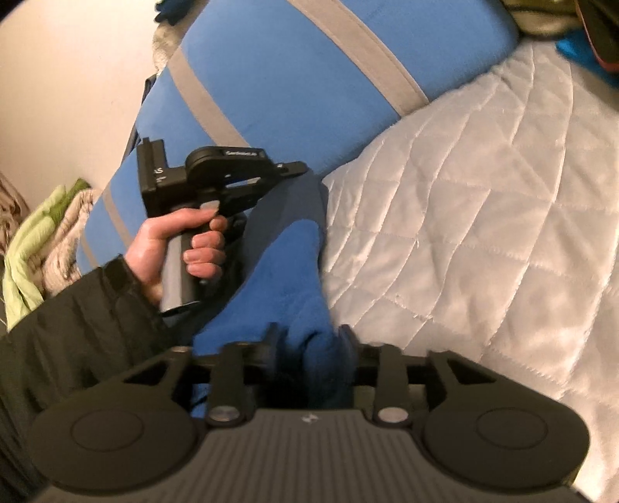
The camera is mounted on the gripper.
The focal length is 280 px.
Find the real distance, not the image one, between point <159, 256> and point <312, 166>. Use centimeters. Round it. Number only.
22
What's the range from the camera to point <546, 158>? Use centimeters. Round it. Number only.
12
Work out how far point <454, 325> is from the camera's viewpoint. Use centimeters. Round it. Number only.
13
